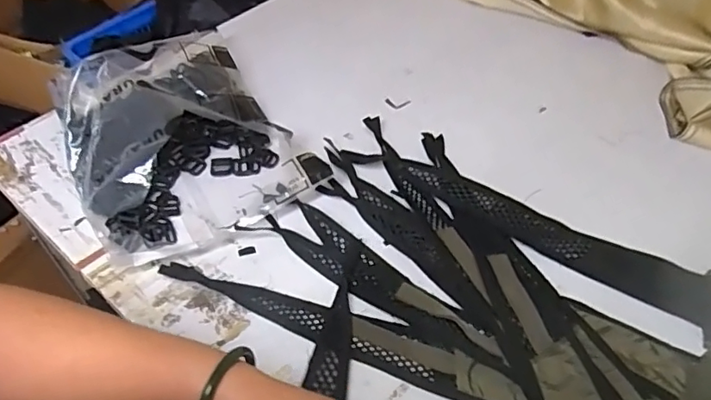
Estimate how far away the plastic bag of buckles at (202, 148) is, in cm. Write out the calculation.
Opposite edges: (103, 51), (219, 246)
Real size ≈ 28.2 cm
Apparent size = sqrt((219 - 103)^2 + (246 - 51)^2) = 227 px
Focal length ≈ 550 px
Depth = focal length * real size / apparent size = 550 * 28.2 / 227 = 68.3 cm
